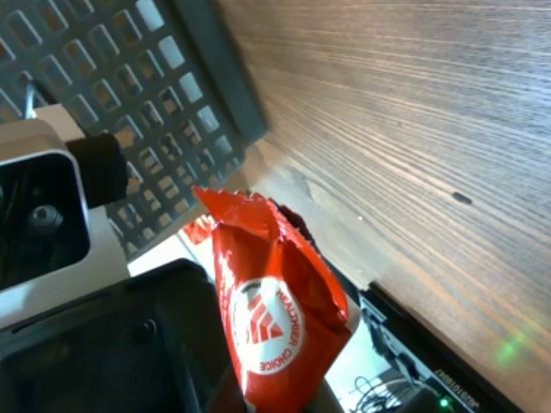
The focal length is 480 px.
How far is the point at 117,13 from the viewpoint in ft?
1.22

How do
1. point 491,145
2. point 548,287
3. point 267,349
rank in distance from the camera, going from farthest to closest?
1. point 548,287
2. point 491,145
3. point 267,349

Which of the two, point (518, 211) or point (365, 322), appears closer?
point (518, 211)

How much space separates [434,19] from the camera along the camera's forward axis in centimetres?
18.4

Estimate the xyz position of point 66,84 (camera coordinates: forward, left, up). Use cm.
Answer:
(37.3, 16.5, 9.7)

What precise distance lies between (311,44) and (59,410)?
0.23m

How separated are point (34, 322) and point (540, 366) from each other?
280 mm

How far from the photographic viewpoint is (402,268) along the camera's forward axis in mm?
399

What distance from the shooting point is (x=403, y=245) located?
361mm

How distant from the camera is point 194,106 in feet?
1.45

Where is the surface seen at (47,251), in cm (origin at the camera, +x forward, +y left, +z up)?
(14.2, 6.9, -1.3)

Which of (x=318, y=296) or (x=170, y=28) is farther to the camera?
(x=170, y=28)

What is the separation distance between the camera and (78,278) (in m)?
0.16

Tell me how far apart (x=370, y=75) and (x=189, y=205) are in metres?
0.28

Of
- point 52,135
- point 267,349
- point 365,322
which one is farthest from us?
point 365,322

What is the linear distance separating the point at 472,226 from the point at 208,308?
162 mm

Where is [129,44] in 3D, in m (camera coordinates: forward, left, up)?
(0.387, 0.119, 0.133)

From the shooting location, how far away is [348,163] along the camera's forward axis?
0.36 metres

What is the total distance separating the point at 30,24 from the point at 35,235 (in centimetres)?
27.2

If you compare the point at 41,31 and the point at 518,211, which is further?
the point at 41,31

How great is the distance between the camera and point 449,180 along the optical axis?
246 mm

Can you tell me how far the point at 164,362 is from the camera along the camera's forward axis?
6.25 inches
